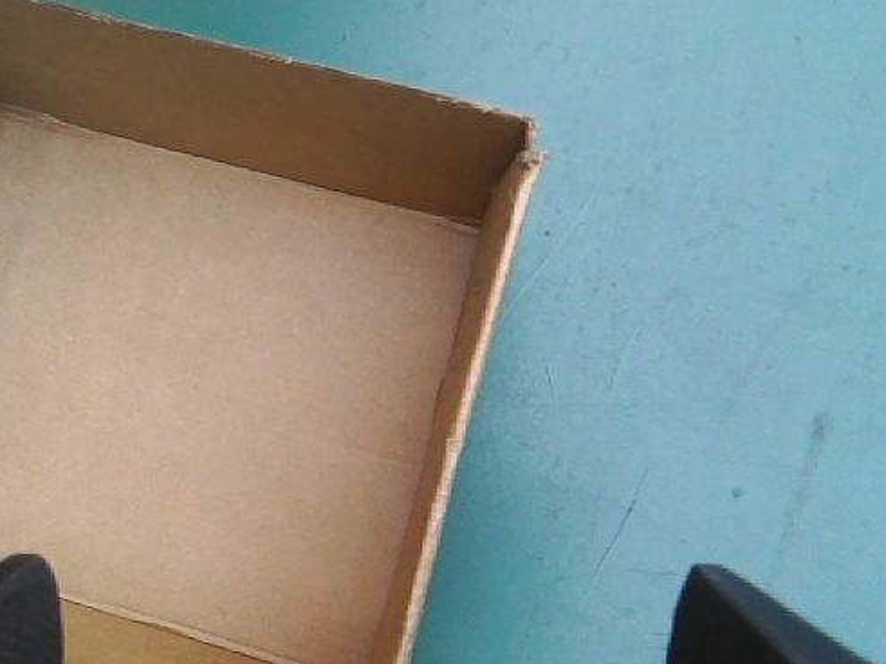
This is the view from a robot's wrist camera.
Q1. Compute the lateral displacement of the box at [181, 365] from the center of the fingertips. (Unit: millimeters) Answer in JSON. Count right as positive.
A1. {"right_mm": -69}

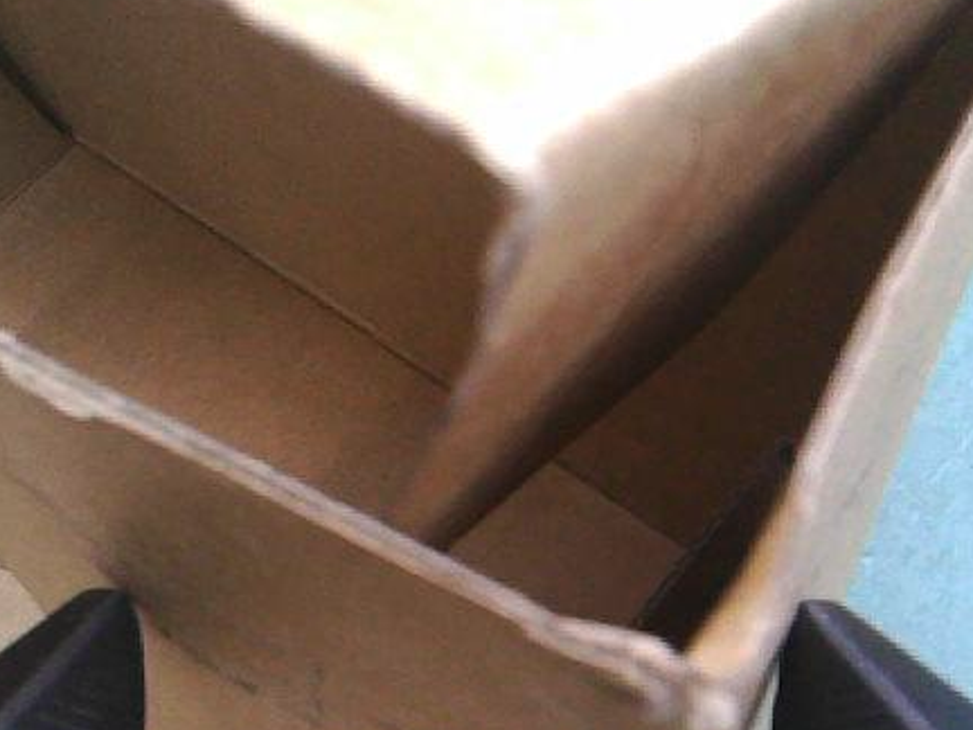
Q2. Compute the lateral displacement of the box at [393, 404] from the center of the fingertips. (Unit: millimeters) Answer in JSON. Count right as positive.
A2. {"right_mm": -16}

